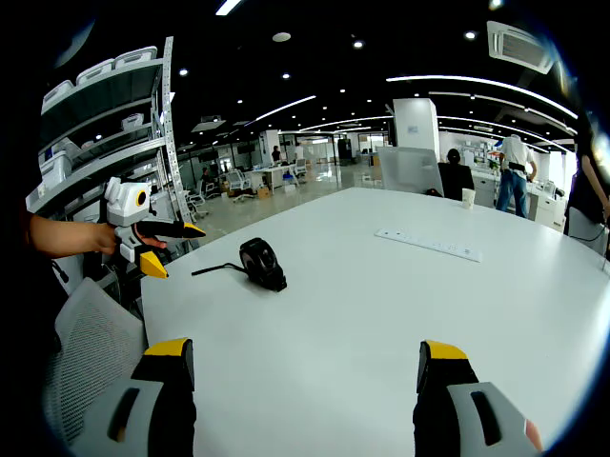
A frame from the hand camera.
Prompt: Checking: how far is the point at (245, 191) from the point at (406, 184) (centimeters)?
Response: 456.8 cm

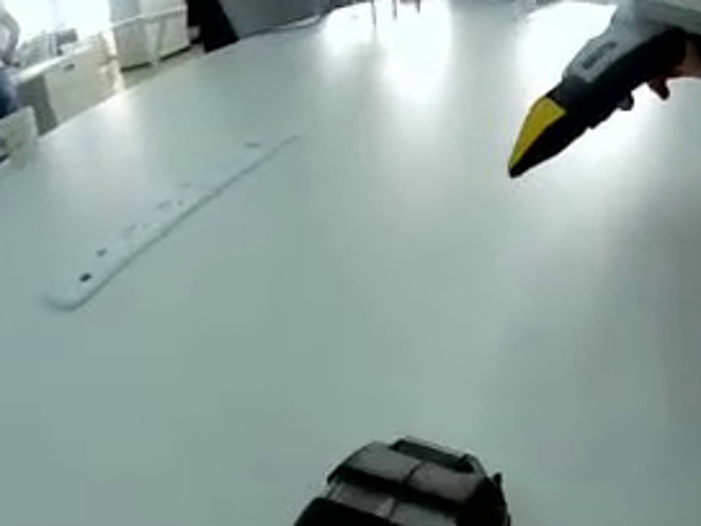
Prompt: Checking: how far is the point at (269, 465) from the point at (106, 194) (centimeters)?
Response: 41.6 cm

